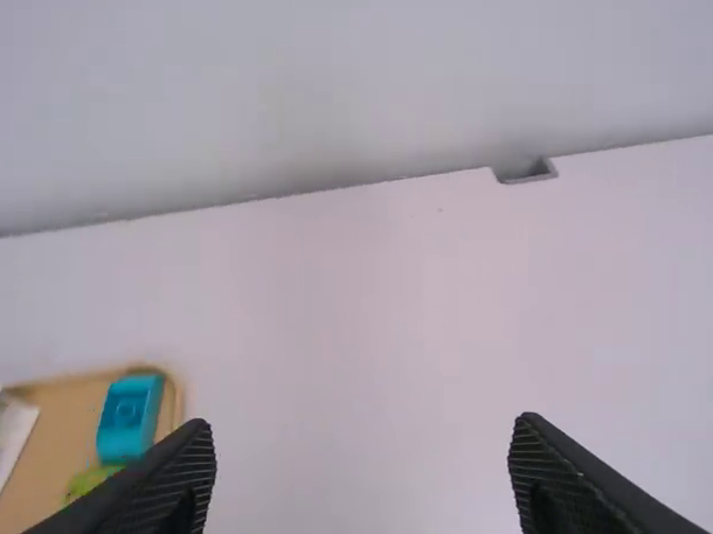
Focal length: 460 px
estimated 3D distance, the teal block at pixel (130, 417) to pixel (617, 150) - 0.537 m
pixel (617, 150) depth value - 0.501 m
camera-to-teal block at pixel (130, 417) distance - 0.312 m
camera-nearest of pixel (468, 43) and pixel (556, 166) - pixel (468, 43)
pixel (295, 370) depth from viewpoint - 0.358 m
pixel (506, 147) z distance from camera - 0.505 m
